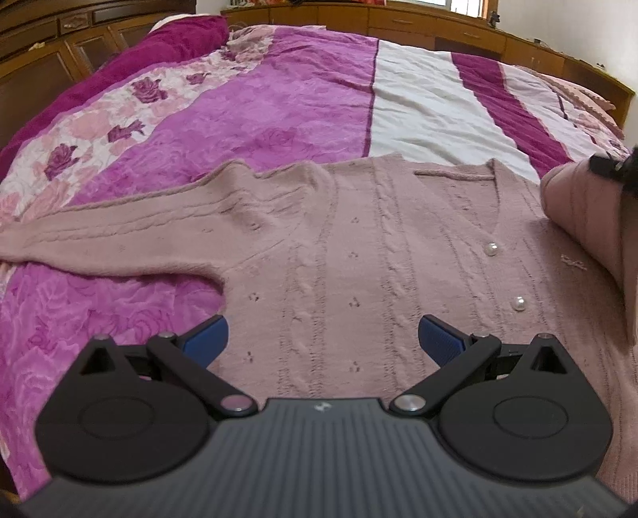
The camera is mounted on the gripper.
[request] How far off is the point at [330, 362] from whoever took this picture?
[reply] 192 mm.
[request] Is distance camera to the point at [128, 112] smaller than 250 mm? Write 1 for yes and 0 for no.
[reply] 0
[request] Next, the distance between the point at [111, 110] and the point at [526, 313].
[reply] 840 mm.
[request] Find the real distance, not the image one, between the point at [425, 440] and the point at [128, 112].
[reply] 790 mm.
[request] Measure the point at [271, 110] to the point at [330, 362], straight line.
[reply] 487 mm.
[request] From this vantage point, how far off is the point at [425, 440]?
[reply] 47 mm.
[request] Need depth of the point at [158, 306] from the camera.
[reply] 213 mm.
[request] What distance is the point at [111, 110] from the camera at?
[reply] 521 mm.
